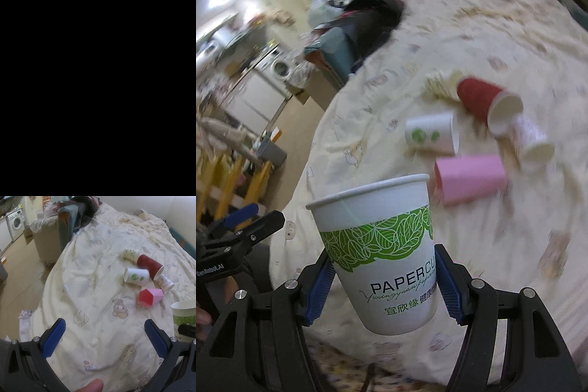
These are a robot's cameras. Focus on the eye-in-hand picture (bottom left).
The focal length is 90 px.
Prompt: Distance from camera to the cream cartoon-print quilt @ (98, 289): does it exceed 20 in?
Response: Nope.

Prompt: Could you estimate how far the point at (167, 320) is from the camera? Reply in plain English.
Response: From where the picture was taken, the point at (167, 320) is about 10.9 in away.

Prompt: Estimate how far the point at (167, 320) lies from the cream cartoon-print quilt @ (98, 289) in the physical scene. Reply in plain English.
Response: The cream cartoon-print quilt @ (98, 289) and the point at (167, 320) are 11.7 in apart.

